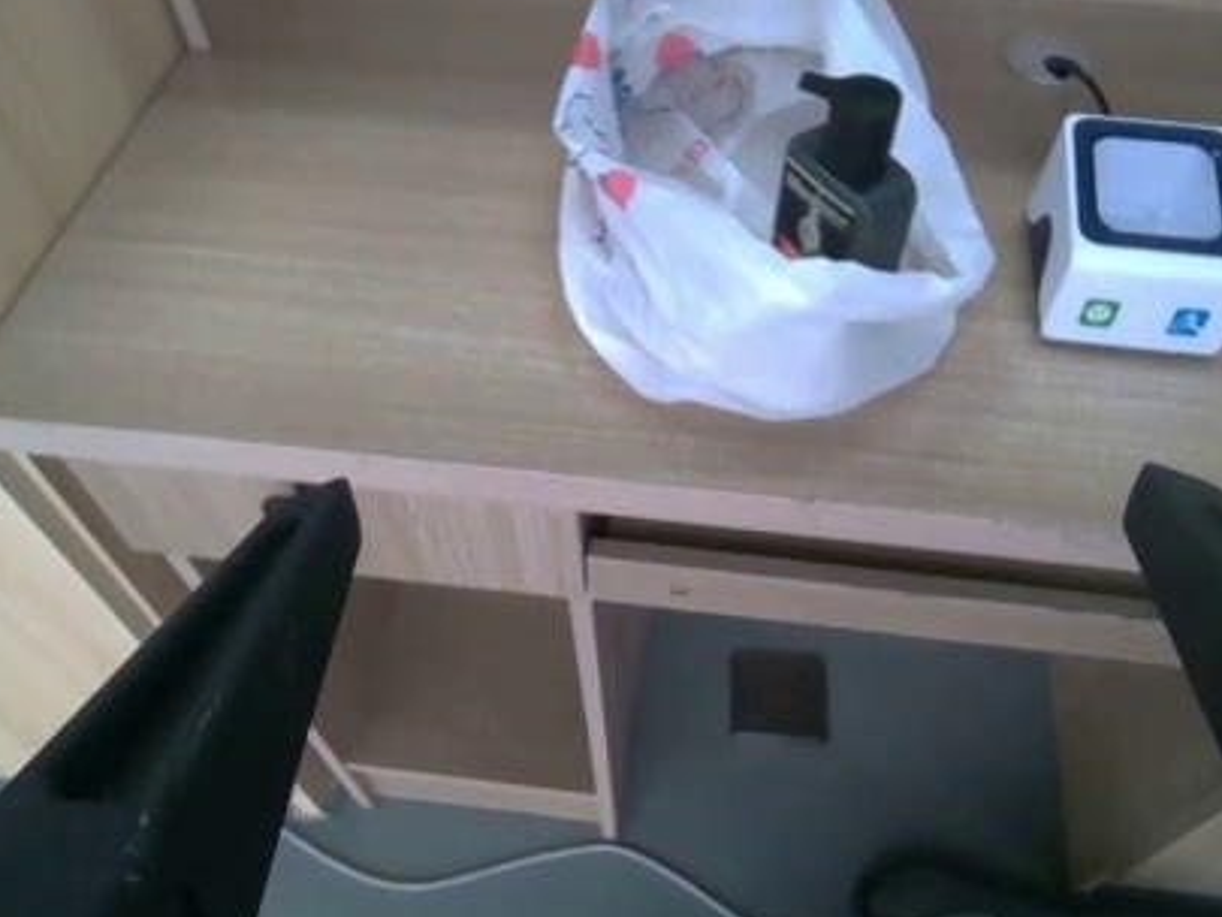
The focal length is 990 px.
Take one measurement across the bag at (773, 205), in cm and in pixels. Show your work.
Real size: about 21.3 cm
Endpoints: (562, 205), (973, 205)
Size in pixels = 973 - 562 = 411 px
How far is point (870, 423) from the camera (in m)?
0.501
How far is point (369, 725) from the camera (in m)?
1.035
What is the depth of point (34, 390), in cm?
49.9
